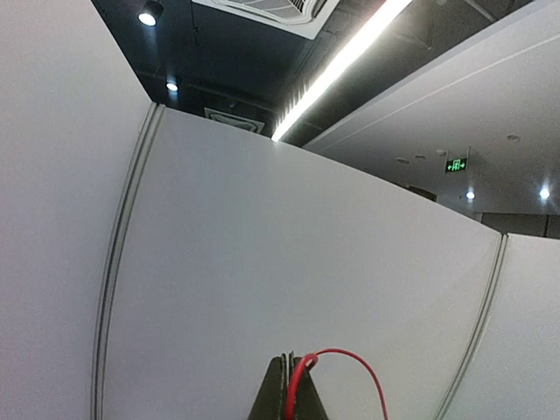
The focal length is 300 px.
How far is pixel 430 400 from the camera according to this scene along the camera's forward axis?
869mm

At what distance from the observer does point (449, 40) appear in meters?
1.70

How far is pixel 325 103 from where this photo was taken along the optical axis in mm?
3510

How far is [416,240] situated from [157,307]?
2.408 ft

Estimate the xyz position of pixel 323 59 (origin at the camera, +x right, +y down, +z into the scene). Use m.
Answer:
(0.397, -1.649, 2.793)

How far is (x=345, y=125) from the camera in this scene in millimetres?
3248

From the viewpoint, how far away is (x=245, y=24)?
251.9 cm

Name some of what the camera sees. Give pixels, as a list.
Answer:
- red cable (353,355)

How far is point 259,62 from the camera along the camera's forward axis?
3.19 m

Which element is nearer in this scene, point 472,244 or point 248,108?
point 472,244

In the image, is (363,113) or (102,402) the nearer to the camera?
(102,402)

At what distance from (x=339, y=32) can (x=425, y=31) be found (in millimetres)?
824

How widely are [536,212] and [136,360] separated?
16.019 feet

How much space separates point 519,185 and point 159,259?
3801 millimetres

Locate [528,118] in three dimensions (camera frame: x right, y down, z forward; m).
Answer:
(1.821, -0.729, 1.608)

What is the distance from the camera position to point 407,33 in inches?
75.07

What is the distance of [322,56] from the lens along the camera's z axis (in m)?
2.78
